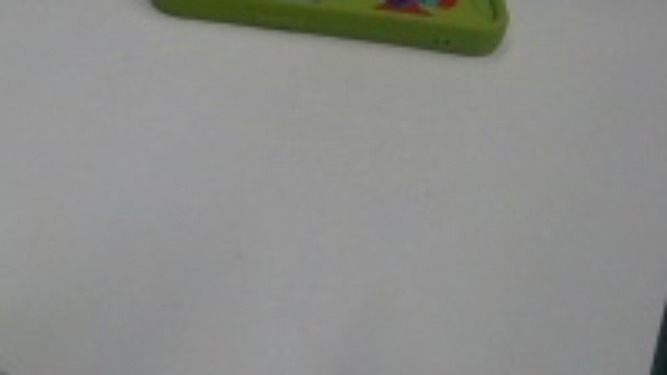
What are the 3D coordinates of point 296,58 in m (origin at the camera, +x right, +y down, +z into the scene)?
(-0.016, -0.051, 0.297)

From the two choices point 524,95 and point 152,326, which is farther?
point 524,95

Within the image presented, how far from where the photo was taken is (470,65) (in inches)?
12.43

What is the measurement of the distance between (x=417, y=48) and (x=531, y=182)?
3.12 inches

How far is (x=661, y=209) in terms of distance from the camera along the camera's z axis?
0.277 meters

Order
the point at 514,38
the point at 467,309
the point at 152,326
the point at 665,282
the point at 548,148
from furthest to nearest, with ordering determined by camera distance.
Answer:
the point at 514,38
the point at 548,148
the point at 665,282
the point at 467,309
the point at 152,326

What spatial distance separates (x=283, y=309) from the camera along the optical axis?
213 millimetres

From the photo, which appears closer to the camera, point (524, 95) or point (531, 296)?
point (531, 296)

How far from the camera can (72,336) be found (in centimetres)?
19.2

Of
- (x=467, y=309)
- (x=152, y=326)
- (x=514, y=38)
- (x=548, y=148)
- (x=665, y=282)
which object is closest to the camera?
(x=152, y=326)

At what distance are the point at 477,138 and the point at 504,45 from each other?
66 millimetres

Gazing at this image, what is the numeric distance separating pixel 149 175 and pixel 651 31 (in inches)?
9.67

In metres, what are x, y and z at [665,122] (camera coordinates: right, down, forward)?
(0.130, -0.025, 0.314)

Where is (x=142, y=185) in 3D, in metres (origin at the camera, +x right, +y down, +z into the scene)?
(-0.063, -0.001, 0.235)

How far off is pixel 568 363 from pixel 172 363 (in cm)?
11.6

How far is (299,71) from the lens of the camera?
292mm

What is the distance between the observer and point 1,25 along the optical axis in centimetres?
28.0

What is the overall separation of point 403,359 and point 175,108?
0.123 metres

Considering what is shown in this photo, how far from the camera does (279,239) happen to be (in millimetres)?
231

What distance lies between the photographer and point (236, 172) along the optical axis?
9.77 inches

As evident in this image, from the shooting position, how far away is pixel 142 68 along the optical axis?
0.276m

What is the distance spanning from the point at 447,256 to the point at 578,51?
14.2 centimetres

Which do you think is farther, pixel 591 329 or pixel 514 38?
pixel 514 38
